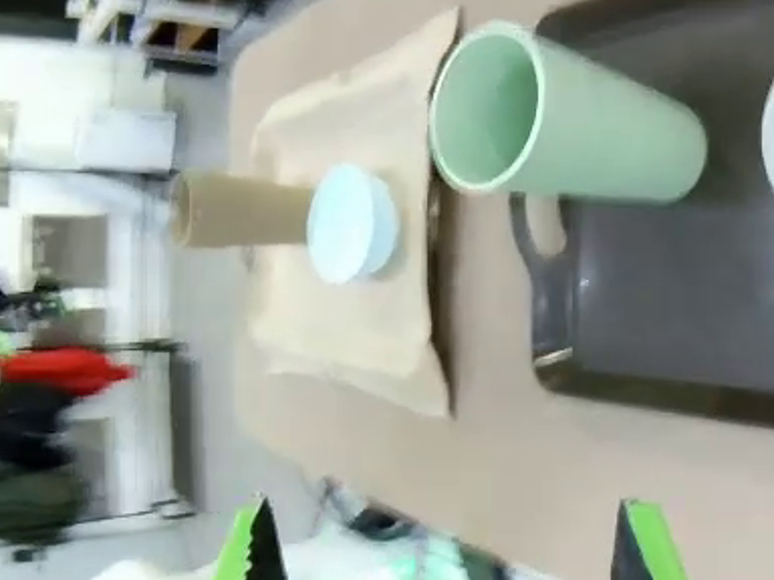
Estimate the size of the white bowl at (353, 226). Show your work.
Actual span ≈ 10.8 cm
Edges: (352, 166), (352, 280)
Span in the image = 280 - 166 = 114 px
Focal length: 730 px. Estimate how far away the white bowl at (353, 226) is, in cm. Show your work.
Depth = focal length * actual span / span in the image = 730 * 10.8 / 114 = 69.2 cm
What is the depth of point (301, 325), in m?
0.871
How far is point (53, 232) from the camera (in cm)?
378.8
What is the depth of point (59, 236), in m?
3.808
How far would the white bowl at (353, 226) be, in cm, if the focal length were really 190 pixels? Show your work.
Depth = focal length * actual span / span in the image = 190 * 10.8 / 114 = 18.0 cm
